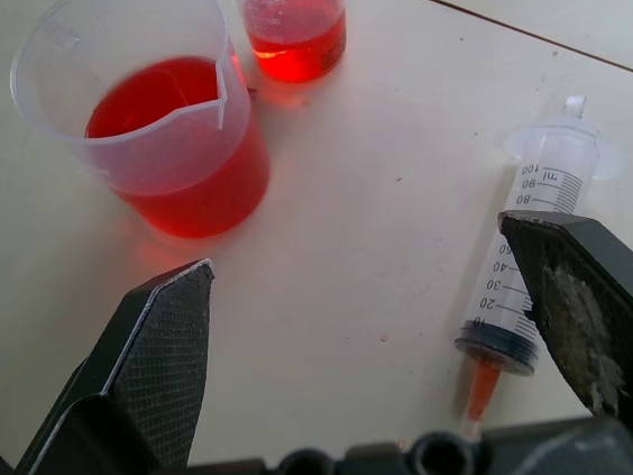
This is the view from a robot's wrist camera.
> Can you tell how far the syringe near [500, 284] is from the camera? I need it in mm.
198 millimeters
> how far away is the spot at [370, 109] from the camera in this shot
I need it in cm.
26.2 centimeters
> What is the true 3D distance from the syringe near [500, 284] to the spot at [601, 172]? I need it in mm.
104 millimeters
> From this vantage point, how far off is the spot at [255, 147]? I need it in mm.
225 millimeters
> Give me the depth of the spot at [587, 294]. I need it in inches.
2.7 inches
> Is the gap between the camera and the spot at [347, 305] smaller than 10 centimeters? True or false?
false
